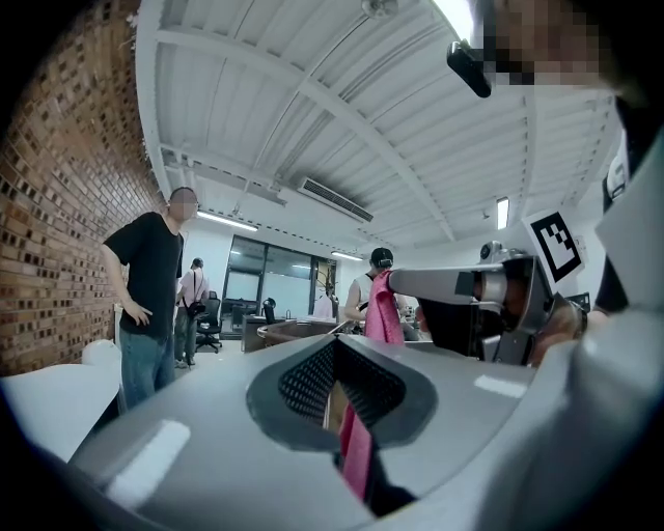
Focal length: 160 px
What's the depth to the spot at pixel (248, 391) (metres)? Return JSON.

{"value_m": 0.047}

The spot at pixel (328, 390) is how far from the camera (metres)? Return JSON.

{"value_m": 0.089}

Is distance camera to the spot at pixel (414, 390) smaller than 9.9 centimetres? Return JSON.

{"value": true}

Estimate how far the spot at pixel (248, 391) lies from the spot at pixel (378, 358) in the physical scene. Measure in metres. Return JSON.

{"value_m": 0.063}

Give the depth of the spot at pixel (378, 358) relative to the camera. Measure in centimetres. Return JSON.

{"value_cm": 7.3}

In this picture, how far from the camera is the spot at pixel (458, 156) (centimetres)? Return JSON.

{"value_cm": 165.6}

